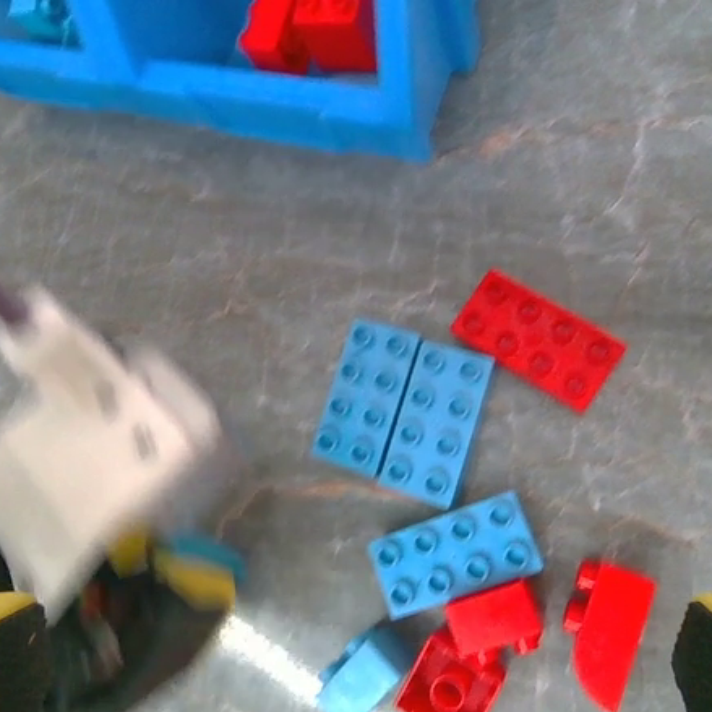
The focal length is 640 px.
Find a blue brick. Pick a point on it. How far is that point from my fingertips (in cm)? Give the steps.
Where the fingertips would meet: pixel (361, 622), depth ≈ 9.3 cm
Blue brick: pixel (459, 555), depth ≈ 25.0 cm
Ahead = object depth - fingertip depth = 25.0 - 9.3 = 15.7 cm
Right of the fingertips ≈ 4.0 cm
Down from the fingertips ≈ 3.3 cm
Straight-line distance = √(ahead² + right² + down²) = √(15.7² + 4.0² + 3.3²) = 16.5 cm
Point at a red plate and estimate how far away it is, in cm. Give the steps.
Location: (540, 338)
Edges: (470, 299), (605, 380)
Size in pixels = √((605 - 470)² + (380 - 299)²) = 157 px
True size ≈ 6.3 cm
Depth = focal length · true size / size in pixels = 640 · 6.3 / 157 = 25.7 cm
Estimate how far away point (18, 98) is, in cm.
40.2
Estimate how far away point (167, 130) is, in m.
0.358
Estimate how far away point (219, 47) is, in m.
0.338
